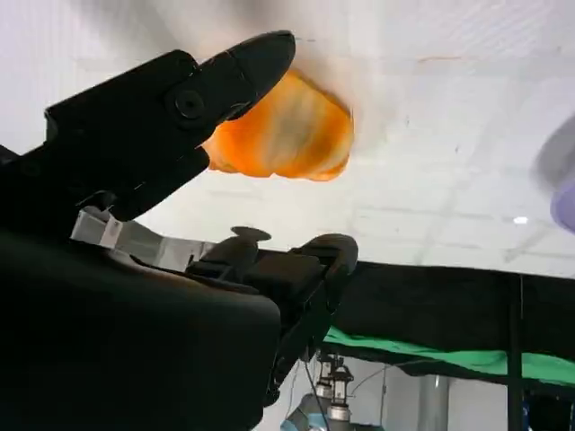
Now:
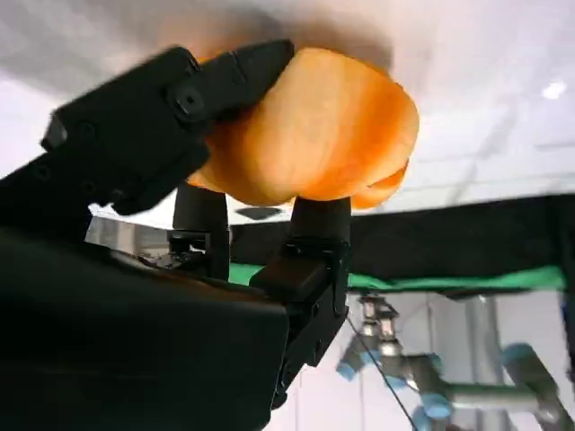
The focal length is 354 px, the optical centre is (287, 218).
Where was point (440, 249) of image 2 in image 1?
[403, 313]
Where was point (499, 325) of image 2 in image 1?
[448, 413]
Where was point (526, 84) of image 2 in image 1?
[473, 158]
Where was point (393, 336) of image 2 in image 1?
[345, 400]
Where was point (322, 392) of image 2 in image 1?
out of view
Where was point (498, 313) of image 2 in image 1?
[449, 401]
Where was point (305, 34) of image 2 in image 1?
[331, 87]
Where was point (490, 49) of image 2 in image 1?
[448, 126]
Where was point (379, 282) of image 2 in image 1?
[342, 334]
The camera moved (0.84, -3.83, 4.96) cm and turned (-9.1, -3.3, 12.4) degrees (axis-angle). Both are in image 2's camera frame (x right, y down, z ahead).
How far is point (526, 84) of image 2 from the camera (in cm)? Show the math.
Same point in image 1: (473, 158)
Lens distortion: small
Without the rotation = (473, 158) rotated by (9.1, 3.3, -12.4) degrees = (485, 50)
Parallax in x = 485 − 526 = -41 px
Pixels from centre = 485 − 287 = 198 px
Depth = (focal length × move right − pixels from centre × move ahead) ÷ parallax = (354 × 0.84 − 198 × 4.96) ÷ (-41) = (297.36 − 982.08) ÷ (-41) = -684.72 ÷ (-41) = 16.7 cm
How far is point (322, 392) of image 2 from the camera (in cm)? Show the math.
Same point in image 1: out of view, so can't triangulate
Estimated depth ≈ 132.4 cm
